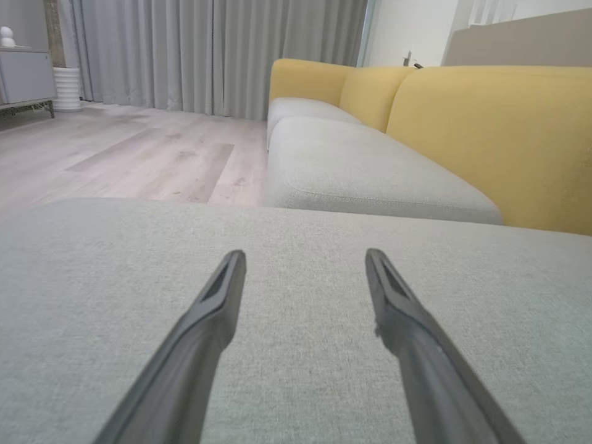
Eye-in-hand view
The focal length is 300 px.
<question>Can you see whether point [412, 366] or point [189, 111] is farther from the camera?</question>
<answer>point [189, 111]</answer>
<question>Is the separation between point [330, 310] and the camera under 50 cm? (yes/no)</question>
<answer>yes</answer>
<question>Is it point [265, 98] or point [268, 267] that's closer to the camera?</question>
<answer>point [268, 267]</answer>
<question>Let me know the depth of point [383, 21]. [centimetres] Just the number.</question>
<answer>266.5</answer>
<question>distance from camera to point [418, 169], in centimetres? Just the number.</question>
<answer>81.6</answer>
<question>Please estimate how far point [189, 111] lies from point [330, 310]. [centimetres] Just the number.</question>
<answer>368.6</answer>
